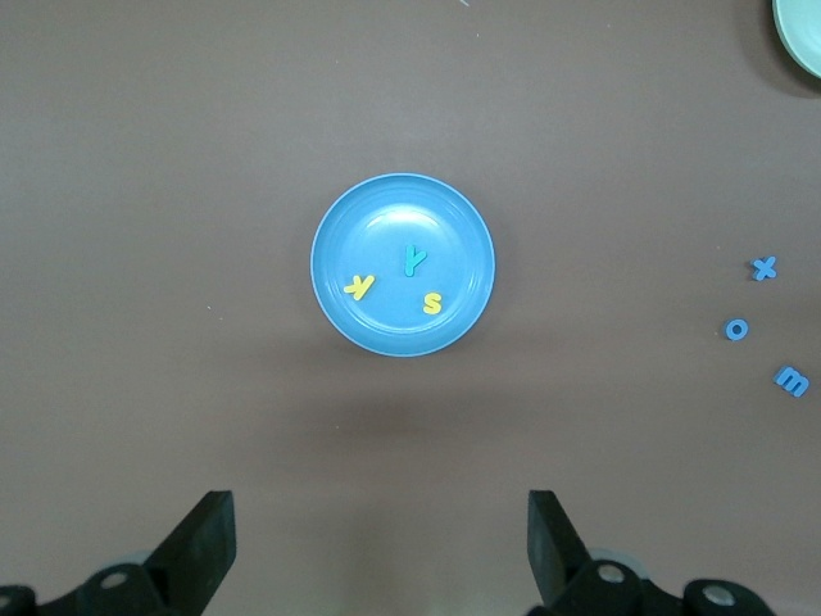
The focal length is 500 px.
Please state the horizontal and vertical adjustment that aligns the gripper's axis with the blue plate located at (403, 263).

Move the gripper 0.3 centimeters to the left and 8.3 centimeters up.

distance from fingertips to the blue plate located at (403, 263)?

Looks like 40.7 centimeters.

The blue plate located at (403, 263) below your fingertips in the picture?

No.

